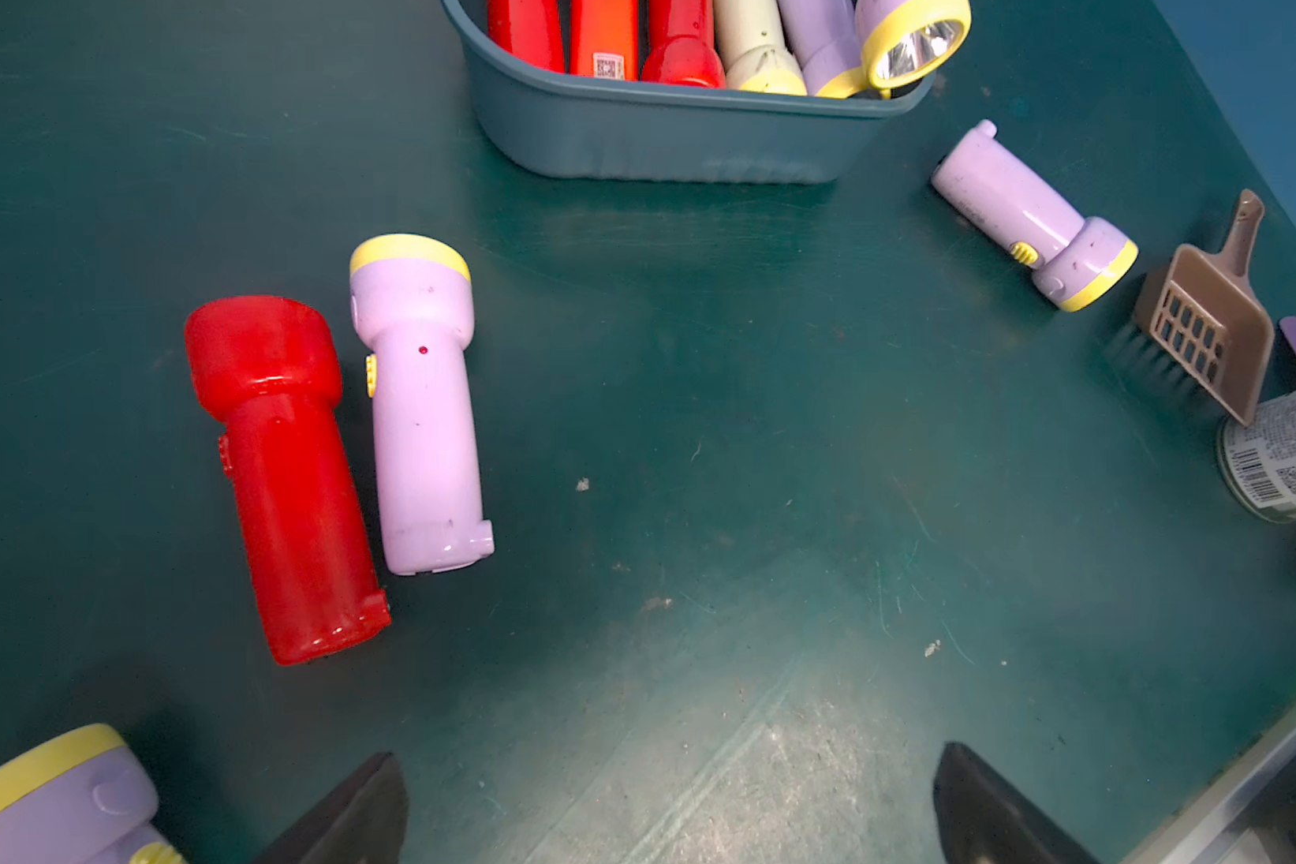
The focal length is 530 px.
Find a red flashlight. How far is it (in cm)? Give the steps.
Position in the image: (263, 357)
Endpoints: (244, 297), (343, 648)
Span in pixels = √((343 − 244)² + (648 − 297)²) = 365 px
Real span ≈ 11.6 cm
Distance = focal length × real span / span in pixels = 530 × 11.6 / 365 = 16.8 cm
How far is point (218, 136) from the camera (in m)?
0.235
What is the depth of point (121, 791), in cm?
15.4
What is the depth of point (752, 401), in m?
0.267
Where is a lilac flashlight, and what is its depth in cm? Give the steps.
Position in the image: (1078, 252)
Endpoints: (953, 150), (1110, 287)
Span in pixels = √((1110 − 953)² + (287 − 150)²) = 208 px
Real span ≈ 11.7 cm
Distance = focal length × real span / span in pixels = 530 × 11.7 / 208 = 29.8 cm
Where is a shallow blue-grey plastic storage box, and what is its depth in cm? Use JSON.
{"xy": [578, 127], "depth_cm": 22.7}
